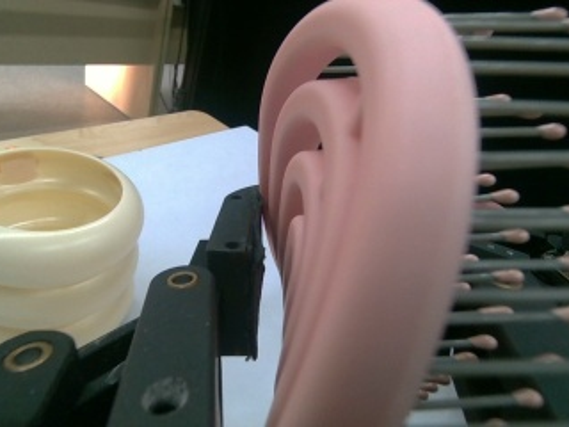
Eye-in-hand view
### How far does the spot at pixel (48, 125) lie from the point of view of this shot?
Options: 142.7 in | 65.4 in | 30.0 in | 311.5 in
65.4 in

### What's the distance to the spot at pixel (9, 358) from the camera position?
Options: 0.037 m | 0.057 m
0.057 m

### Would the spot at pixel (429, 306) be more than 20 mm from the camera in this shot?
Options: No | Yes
Yes

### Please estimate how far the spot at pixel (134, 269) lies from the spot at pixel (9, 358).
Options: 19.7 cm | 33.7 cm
19.7 cm

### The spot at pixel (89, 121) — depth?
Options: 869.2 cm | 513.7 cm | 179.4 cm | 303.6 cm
179.4 cm

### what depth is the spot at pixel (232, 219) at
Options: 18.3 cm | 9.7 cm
9.7 cm

